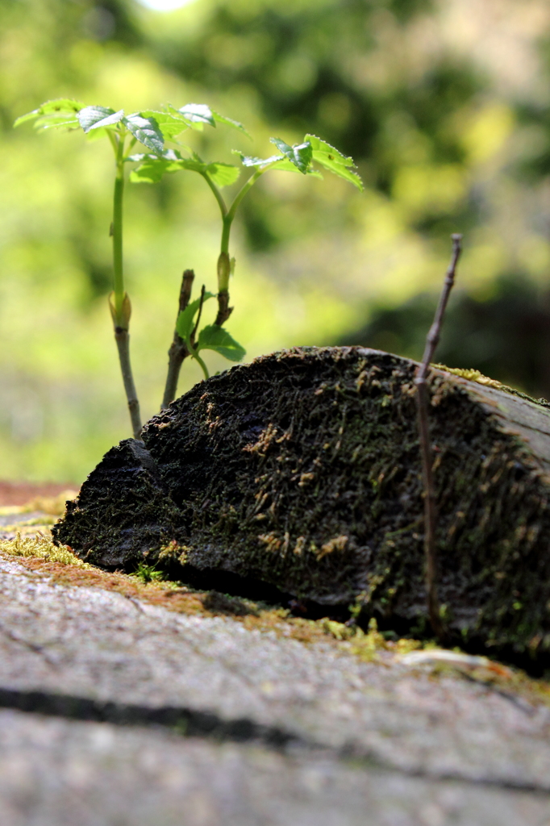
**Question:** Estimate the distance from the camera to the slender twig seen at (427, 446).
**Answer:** 11.2 in

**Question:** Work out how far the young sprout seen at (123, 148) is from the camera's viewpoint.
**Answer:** 15.3 in

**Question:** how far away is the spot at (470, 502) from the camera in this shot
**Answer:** 11.8 in

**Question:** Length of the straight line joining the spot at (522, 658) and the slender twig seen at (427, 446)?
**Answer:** 2.9 in

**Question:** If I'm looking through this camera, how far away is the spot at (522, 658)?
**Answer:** 11.4 in

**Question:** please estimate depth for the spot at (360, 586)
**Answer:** 12.3 in

